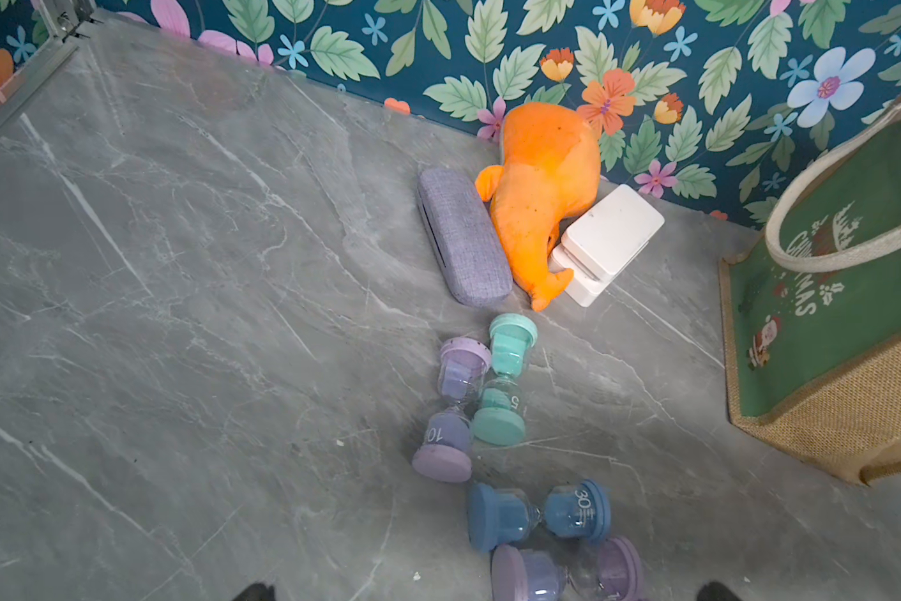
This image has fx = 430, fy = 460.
### Is the grey fabric case located at [456, 219]'s width under 1 inch?
No.

### what depth is the grey fabric case located at [456, 219] at
A rough figure will do.
16 inches.

### how far away is the orange plush whale located at [541, 190] from the camera in this shot
A rough figure will do.
17 inches.

